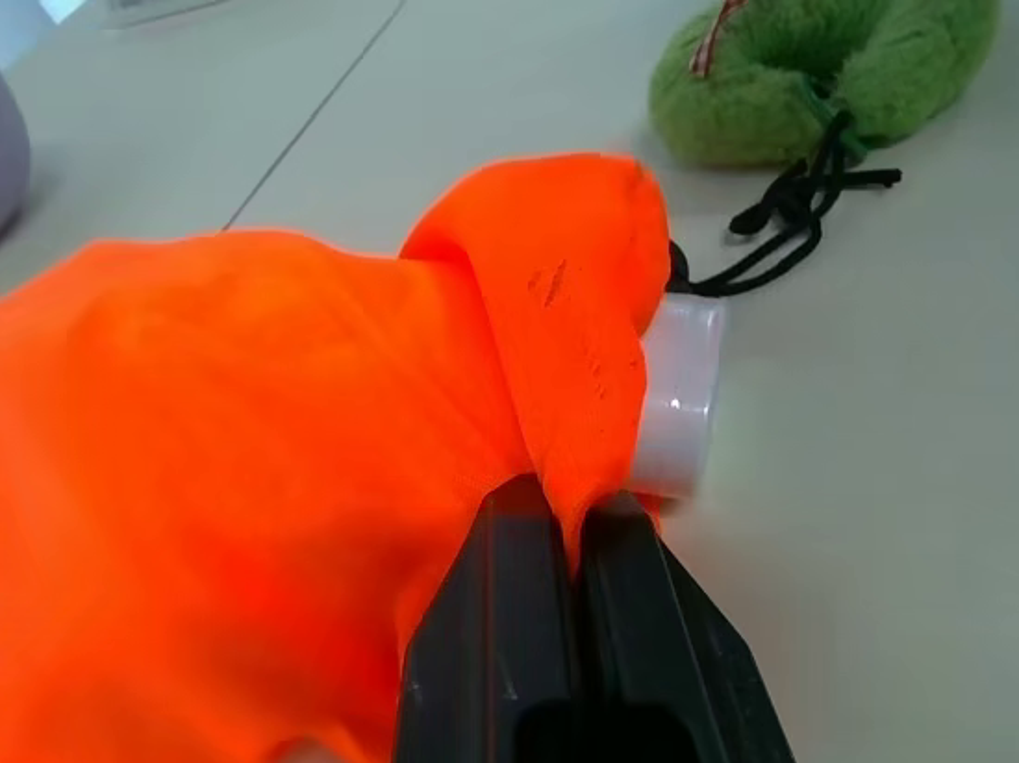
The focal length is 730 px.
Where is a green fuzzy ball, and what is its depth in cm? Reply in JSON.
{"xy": [797, 60], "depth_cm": 18.8}
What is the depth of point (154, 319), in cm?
12.2
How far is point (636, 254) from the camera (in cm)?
11.1
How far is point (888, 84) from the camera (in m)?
0.165
